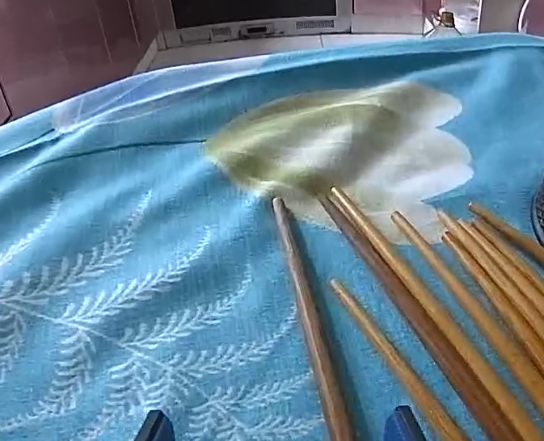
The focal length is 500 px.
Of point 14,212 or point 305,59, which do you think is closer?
point 14,212

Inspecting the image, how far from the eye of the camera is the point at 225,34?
2273mm

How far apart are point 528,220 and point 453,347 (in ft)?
0.248

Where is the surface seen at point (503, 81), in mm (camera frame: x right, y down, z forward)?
(136, -87, 267)

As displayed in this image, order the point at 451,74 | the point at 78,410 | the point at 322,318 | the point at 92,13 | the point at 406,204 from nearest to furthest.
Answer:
the point at 78,410 → the point at 322,318 → the point at 406,204 → the point at 451,74 → the point at 92,13

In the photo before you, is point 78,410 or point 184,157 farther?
point 184,157

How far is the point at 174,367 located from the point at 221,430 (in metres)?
0.026

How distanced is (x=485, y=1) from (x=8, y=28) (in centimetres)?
142.0

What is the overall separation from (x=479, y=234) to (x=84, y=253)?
153 millimetres

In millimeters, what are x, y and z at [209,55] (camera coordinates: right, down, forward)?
(-277, -752, 2158)

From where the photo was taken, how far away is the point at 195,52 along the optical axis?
221.0 cm

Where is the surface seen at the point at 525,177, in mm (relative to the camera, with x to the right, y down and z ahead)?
(114, -23, 205)

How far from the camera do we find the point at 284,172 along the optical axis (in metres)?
0.214

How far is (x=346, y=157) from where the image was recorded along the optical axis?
218mm

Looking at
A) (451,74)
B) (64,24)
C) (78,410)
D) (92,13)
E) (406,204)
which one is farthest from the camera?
(92,13)

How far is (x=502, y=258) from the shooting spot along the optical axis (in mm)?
166

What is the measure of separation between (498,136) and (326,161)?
0.091 m

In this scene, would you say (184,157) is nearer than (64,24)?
Yes

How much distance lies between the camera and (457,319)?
5.96 inches

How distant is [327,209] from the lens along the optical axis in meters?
0.195

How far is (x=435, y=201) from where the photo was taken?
0.641 ft

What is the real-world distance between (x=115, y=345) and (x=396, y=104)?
0.593 ft

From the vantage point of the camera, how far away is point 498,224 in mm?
179
